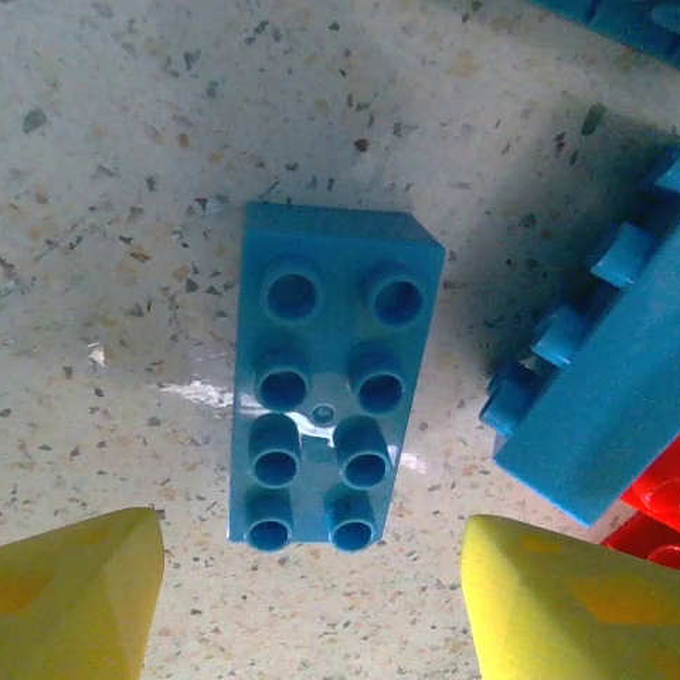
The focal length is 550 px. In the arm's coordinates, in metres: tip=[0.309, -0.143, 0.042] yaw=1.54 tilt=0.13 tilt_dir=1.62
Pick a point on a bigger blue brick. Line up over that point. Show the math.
Bigger blue brick: pixel (656, 384)
Spot straight below the gripper: (302, 493)
Gap right in the picture ≈ 0.052 m
Gap up in the picture ≈ 0.030 m
Picture right, in the arm's axes = (cos(yaw), sin(yaw)) = (cos(1.54), sin(1.54)) = (0.031, 1.000)
Picture up, in the arm's axes = (-sin(yaw), cos(yaw)) = (-1.000, 0.031)
Move = gap right * picture right + gap up * picture up = 0.052 * (0.031, 1.000) + 0.030 * (-1.000, 0.031) = (-0.028, 0.053) m
New position = tip + move = (0.309, -0.143) + (-0.028, 0.053) = (0.281, -0.090) m
Distance to move = sqrt((-0.028)^2 + 0.053^2) = 0.060 m
Already lined up (within 0.02 m)? 0.060 >= 0.02, so no
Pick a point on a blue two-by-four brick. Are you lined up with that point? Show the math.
Blue two-by-four brick: pixel (326, 371)
Spot straight below the gripper: (302, 493)
Gap right in the picture ≈ 0.004 m
Gap up in the picture ≈ 0.026 m
Picture right, in the arm's axes = (cos(yaw), sin(yaw)) = (cos(1.54), sin(1.54)) = (0.031, 1.000)
Picture up, in the arm's axes = (-sin(yaw), cos(yaw)) = (-1.000, 0.031)
Move = gap right * picture right + gap up * picture up = 0.004 * (0.031, 1.000) + 0.026 * (-1.000, 0.031) = (-0.026, 0.005) m
New position = tip + move = (0.309, -0.143) + (-0.026, 0.005) = (0.283, -0.138) m
Distance to move = sqrt((-0.026)^2 + 0.005^2) = 0.026 m
Lined up (within 0.02 m)? 0.026 >= 0.02, so no
